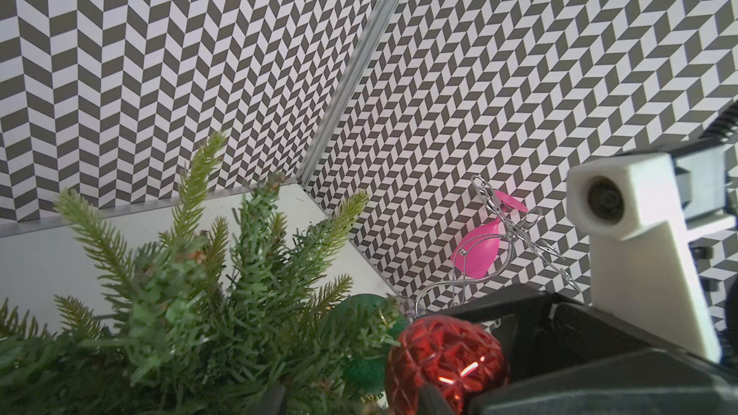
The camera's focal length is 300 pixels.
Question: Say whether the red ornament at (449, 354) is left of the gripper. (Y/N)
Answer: N

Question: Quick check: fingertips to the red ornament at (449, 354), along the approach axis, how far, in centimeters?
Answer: 2.2cm or so.

